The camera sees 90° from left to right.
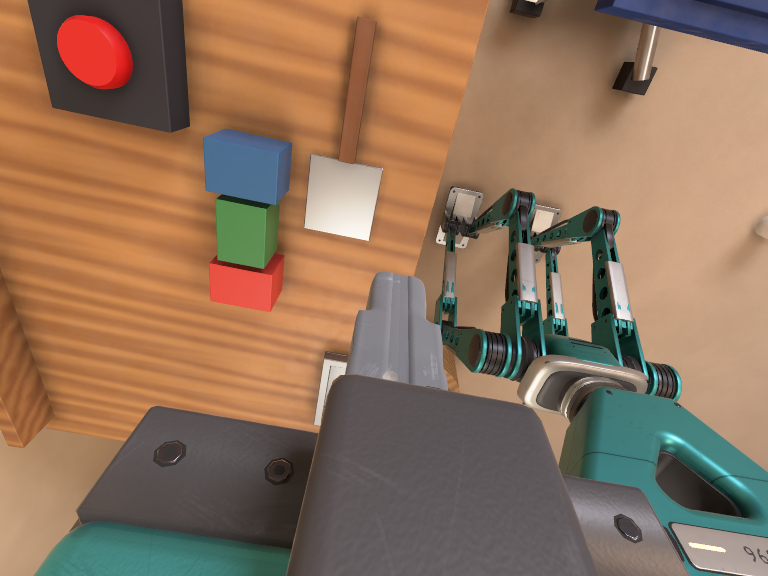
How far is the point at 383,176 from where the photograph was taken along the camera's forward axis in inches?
20.88

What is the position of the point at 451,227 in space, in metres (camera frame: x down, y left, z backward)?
(-0.196, -0.219, -1.250)

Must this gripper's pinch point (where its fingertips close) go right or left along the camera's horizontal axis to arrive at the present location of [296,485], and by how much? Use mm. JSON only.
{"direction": "left", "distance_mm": 18}

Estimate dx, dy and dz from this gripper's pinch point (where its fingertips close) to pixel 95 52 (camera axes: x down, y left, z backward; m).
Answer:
(-0.254, 0.308, -0.247)

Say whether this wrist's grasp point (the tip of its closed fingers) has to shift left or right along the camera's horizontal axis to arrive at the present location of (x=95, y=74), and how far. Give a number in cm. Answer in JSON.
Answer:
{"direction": "left", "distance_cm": 31.6}

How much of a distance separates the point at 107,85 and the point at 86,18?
6.1 centimetres

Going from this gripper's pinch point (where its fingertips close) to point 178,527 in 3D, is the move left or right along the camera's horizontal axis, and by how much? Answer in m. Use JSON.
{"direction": "left", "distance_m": 0.032}

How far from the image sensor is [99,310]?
0.67 meters

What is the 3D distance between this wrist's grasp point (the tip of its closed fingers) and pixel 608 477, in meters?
0.42

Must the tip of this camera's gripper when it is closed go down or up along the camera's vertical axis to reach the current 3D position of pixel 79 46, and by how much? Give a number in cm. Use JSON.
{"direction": "up", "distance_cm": 25.9}

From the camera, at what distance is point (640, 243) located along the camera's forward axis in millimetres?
1378

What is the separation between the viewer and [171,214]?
57.4cm

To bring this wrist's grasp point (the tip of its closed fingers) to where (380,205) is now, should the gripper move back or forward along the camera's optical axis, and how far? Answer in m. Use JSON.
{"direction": "forward", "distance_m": 0.394}

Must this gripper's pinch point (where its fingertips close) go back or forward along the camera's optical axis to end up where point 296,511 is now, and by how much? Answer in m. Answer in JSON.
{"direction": "back", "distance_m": 0.099}

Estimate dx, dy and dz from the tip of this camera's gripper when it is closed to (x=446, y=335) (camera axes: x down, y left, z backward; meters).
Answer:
(0.121, -0.163, -0.871)

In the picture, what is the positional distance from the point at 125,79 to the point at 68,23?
0.06 m

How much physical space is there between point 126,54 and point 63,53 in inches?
2.41

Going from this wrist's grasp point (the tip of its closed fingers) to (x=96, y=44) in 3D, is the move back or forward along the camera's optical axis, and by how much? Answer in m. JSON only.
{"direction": "forward", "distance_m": 0.244}

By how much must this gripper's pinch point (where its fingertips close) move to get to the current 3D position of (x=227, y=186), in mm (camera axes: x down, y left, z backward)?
(-133, 199, -322)

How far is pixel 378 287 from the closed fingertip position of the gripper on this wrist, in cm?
2.1
